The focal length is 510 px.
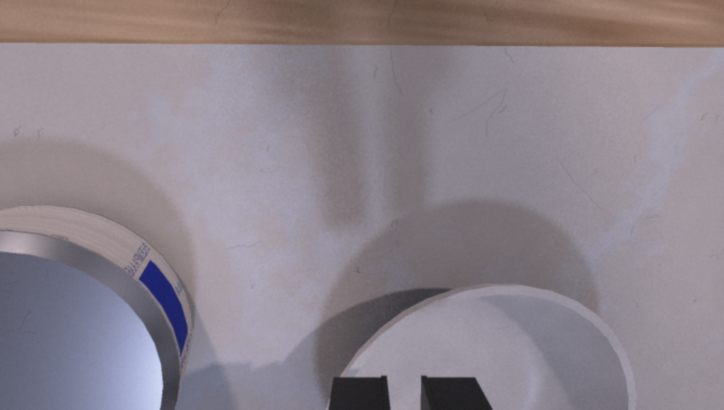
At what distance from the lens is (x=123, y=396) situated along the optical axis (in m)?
0.141

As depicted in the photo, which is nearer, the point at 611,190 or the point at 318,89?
the point at 318,89

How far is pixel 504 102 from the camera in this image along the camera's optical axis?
0.582 ft

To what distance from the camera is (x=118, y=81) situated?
153mm

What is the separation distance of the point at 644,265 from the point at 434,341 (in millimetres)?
91

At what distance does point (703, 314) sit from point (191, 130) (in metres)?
0.219

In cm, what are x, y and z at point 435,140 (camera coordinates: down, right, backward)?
(-2.2, 2.6, -17.6)

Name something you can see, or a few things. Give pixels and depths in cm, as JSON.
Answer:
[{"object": "can", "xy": [87, 314], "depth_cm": 13.4}]

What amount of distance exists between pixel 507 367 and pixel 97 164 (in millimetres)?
165

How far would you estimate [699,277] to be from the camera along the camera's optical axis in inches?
8.34

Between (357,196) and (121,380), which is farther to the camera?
(357,196)

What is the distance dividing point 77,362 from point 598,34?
194mm

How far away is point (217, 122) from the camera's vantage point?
162 mm

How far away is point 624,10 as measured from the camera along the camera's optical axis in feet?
0.588

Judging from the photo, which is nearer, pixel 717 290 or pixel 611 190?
pixel 611 190

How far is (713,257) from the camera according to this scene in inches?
8.29

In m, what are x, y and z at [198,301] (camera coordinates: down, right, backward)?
(0.033, -0.056, -0.175)

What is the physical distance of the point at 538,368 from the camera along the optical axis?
0.659ft
